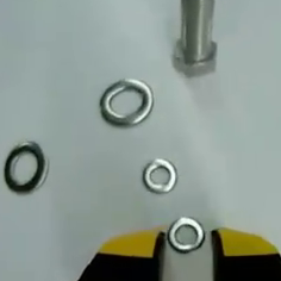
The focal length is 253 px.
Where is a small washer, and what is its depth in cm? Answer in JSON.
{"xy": [160, 175], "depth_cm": 13.9}
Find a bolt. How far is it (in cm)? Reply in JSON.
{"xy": [195, 21], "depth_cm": 14.0}
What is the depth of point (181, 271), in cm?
11.2
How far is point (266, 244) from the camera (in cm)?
8.4
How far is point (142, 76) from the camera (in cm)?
17.5
